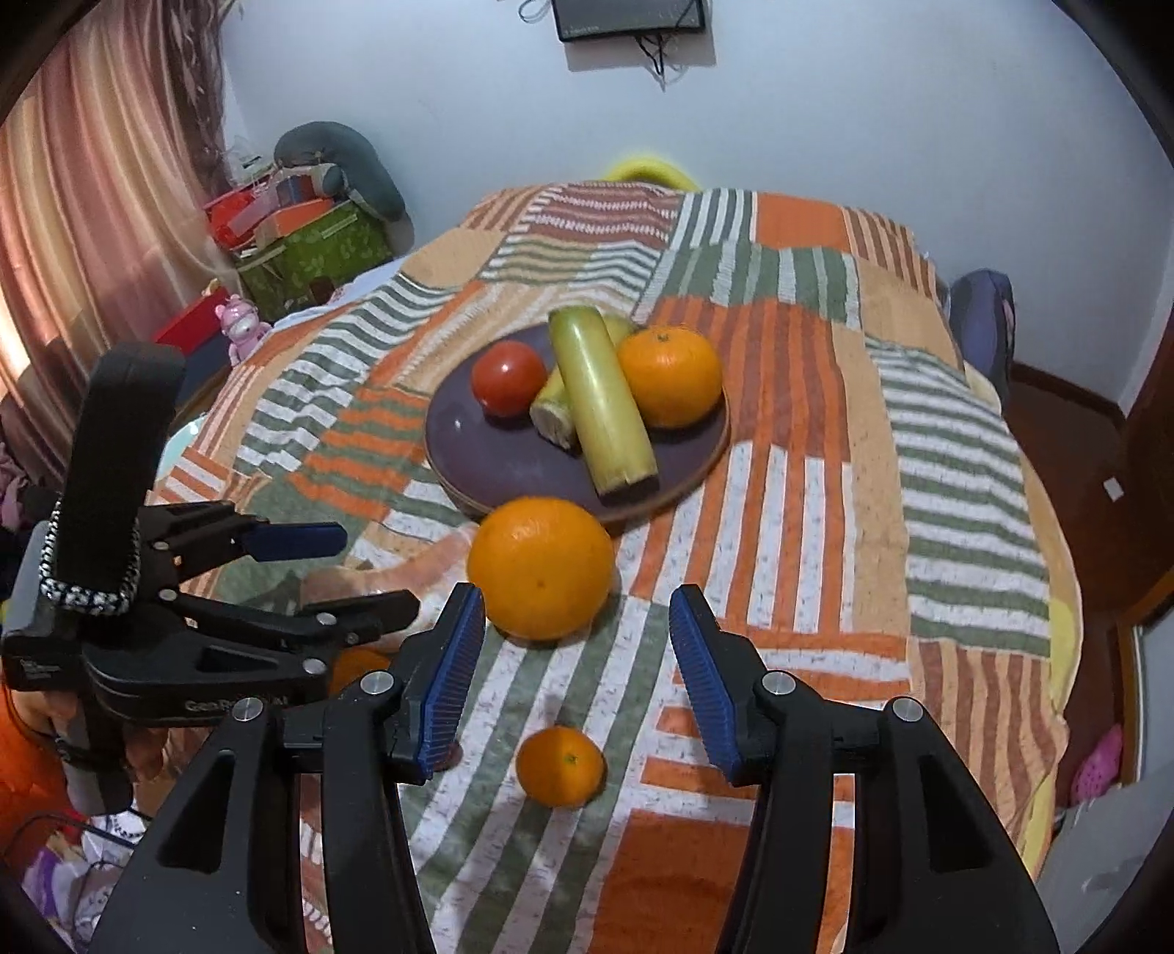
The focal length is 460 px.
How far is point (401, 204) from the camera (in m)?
1.323
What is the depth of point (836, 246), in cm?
38.6
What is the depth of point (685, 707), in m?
0.174
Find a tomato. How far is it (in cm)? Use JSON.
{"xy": [508, 377], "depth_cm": 27.1}
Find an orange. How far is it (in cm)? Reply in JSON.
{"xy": [670, 373], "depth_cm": 24.1}
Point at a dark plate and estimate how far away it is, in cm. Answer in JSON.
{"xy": [485, 454], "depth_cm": 27.7}
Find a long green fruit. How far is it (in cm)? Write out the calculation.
Location: (600, 403)
Endpoints: (568, 408), (629, 387)
Apparent span = √((629 - 568)² + (408 - 387)²) = 65 px
True span ≈ 3.4 cm
Distance from the camera = focal length × true span / apparent span = 460 × 3.4 / 65 = 24.1 cm
